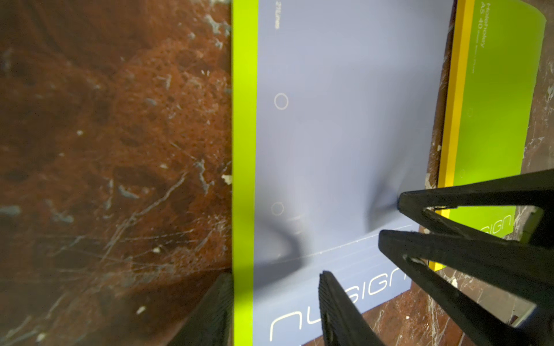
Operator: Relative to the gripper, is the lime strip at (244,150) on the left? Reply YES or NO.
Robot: YES
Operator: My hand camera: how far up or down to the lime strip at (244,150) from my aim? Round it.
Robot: 0.06 m up
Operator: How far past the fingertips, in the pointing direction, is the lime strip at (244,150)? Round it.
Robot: 0.02 m
